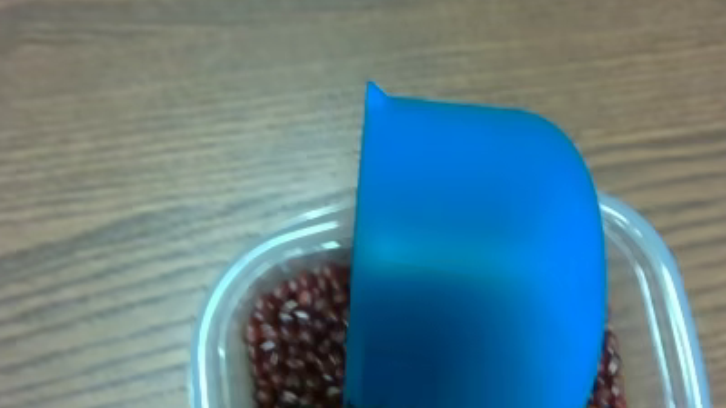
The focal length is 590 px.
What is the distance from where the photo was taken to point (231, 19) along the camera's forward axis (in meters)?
0.269

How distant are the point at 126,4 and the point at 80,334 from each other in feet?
0.480

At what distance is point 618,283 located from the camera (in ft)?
0.676

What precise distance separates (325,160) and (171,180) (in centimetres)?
6.7

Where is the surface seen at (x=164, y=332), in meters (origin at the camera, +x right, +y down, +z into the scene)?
(-0.083, 0.054, 0.244)

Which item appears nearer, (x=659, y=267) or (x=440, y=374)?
(x=440, y=374)

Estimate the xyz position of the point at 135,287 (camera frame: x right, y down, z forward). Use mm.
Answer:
(-96, 35, 246)

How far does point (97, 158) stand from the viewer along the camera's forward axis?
25.4 centimetres

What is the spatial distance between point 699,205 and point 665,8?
9.7cm

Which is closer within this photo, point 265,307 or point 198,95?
point 265,307

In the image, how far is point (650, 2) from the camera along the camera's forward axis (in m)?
0.287

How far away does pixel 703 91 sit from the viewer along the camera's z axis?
0.282 m

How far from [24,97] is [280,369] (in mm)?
165

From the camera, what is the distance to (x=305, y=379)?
0.210 m

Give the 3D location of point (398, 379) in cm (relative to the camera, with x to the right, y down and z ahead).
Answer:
(0.6, 2.8, 9.4)

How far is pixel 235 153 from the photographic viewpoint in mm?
259

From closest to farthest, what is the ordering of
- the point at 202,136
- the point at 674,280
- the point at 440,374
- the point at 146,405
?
the point at 440,374 → the point at 674,280 → the point at 146,405 → the point at 202,136

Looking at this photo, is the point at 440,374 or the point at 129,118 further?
the point at 129,118

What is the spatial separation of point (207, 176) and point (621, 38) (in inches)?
7.99

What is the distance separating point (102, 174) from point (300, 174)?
3.34 inches

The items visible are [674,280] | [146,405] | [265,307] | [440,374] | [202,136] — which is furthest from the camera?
[202,136]

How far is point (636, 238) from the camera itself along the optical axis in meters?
0.191

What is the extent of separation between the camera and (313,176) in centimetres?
26.0
